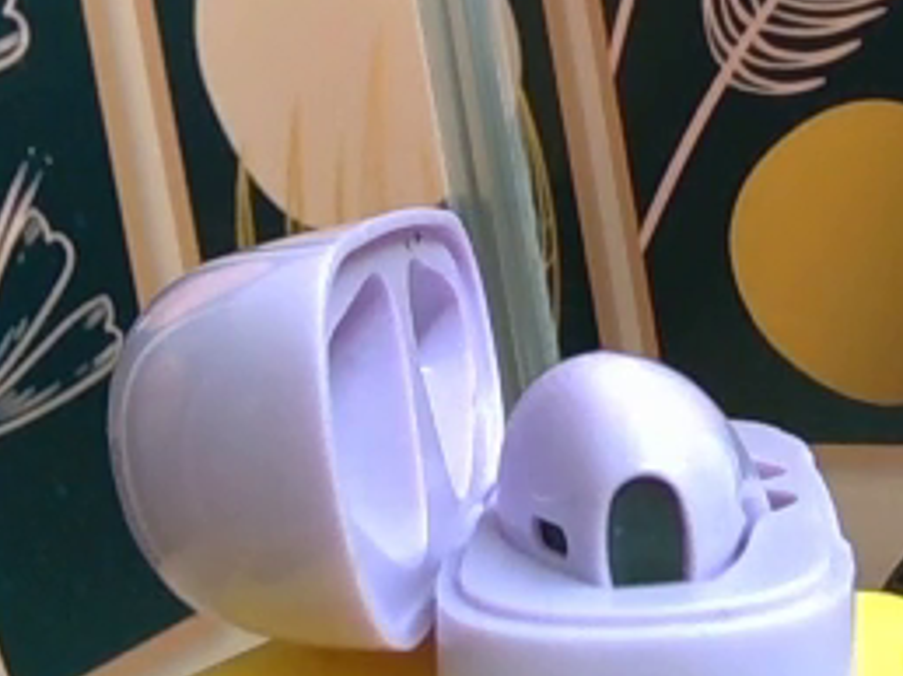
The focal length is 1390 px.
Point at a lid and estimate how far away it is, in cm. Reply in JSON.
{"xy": [309, 411], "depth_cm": 6.7}
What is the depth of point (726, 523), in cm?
6.6
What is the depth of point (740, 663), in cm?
6.1
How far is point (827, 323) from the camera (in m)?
0.831
